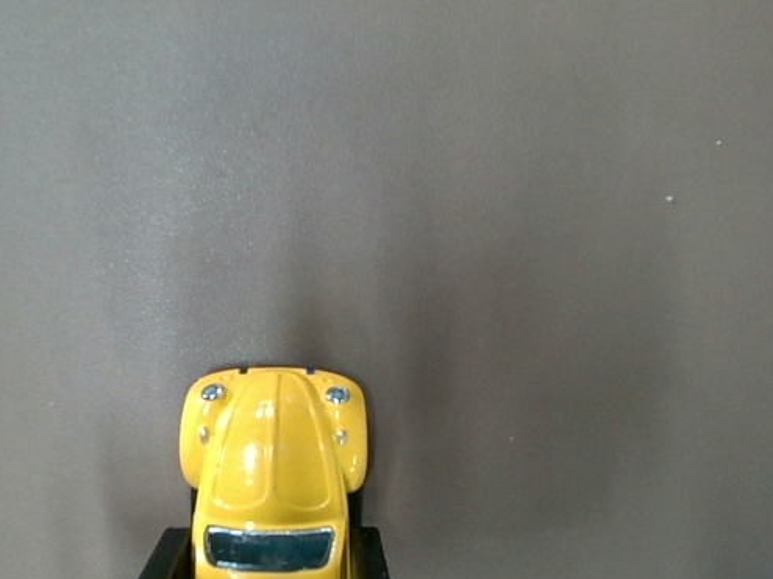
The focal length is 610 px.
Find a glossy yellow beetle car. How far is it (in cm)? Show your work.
Pixel: (274, 437)
Opposite edges: (192, 533), (349, 533)
Span in the image = 349 - 192 = 157 px
True span ≈ 3.6 cm
Depth = focal length · true span / span in the image = 610 · 3.6 / 157 = 14.0 cm
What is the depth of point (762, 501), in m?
0.163
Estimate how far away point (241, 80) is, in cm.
15.6
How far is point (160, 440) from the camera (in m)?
0.165
